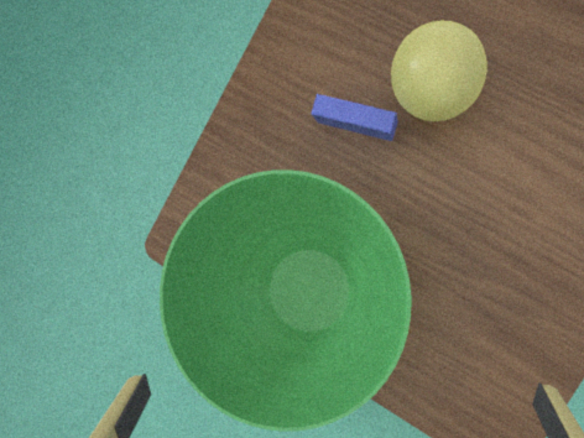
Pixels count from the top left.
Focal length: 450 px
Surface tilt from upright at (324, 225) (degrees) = 44
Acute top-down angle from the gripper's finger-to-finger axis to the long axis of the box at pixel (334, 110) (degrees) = 15
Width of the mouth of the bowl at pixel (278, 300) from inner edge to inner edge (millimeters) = 163
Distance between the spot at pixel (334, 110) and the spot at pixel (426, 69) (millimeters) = 79
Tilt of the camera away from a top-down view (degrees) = 16
